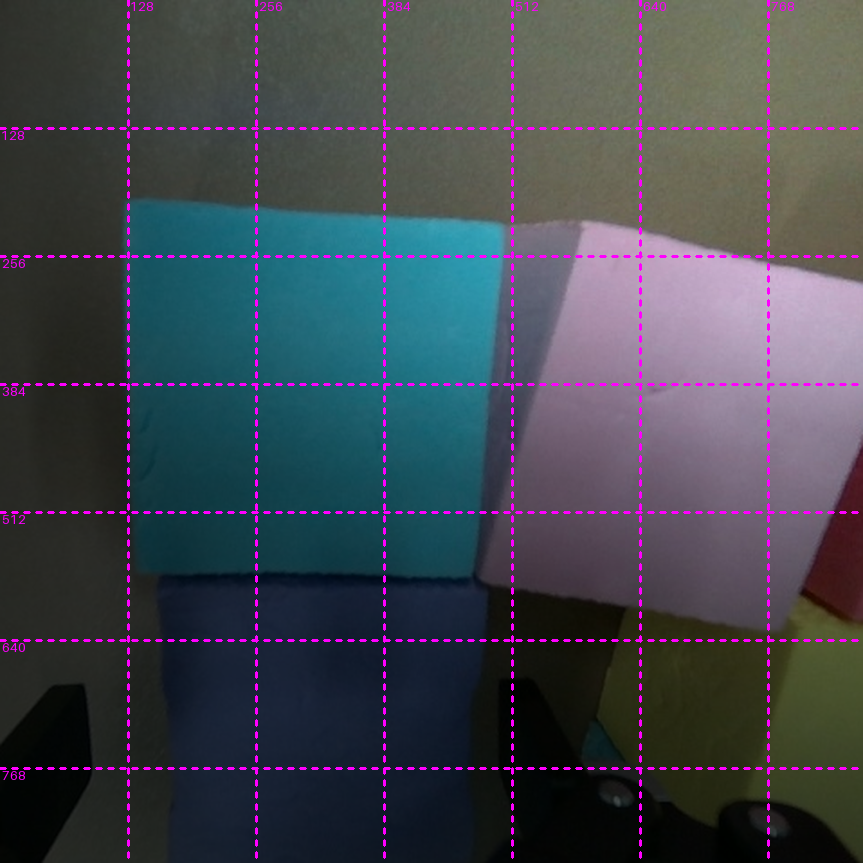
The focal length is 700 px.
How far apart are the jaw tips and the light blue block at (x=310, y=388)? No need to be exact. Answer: around 3 inches
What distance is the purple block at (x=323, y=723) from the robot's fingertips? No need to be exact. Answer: around 2 inches
